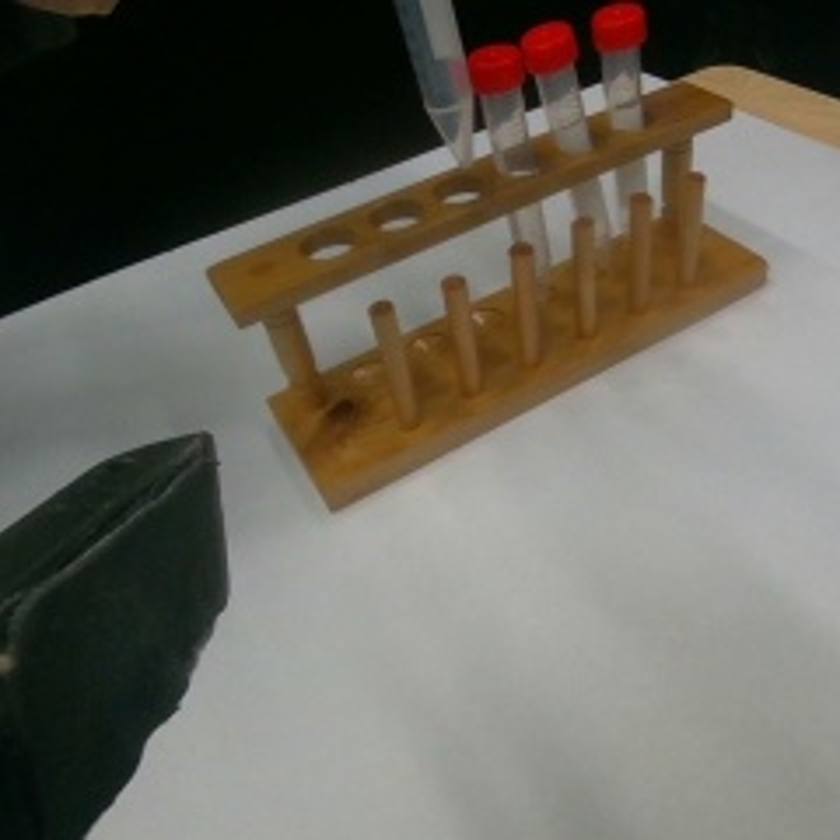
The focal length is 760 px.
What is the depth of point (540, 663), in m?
0.25
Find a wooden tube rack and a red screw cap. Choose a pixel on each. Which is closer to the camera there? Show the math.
Wooden tube rack: at (379, 411), depth ≈ 32.5 cm
Red screw cap: at (495, 61), depth ≈ 28.4 cm
Compare the depths: 28.4 < 32.5
Closer to the camera: red screw cap
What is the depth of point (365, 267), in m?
0.29
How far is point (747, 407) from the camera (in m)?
0.33
